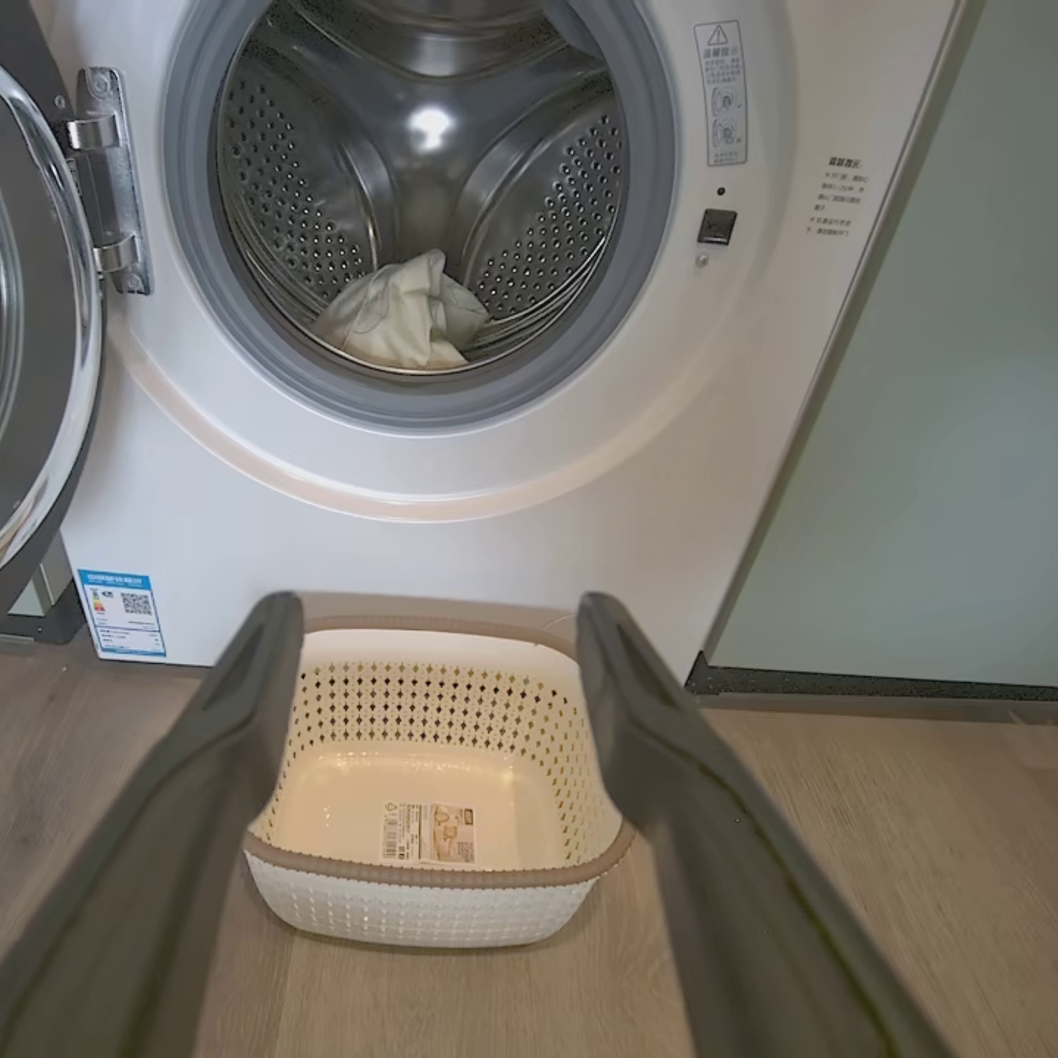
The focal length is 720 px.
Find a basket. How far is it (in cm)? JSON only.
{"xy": [438, 835], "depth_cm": 63.0}
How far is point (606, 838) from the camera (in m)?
0.504
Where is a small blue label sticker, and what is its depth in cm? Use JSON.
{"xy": [118, 592], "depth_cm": 68.1}
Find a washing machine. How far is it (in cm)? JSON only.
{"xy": [634, 152], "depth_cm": 45.2}
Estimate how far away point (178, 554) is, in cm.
64.7
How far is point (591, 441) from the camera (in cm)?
57.8
